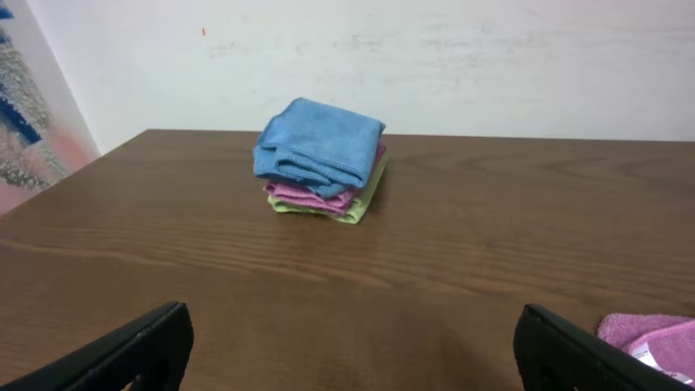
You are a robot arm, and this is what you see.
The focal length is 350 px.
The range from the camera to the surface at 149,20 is 64.9 cm.
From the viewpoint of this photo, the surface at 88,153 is 80.3 cm away.
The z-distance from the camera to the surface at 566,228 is 37.8 cm.
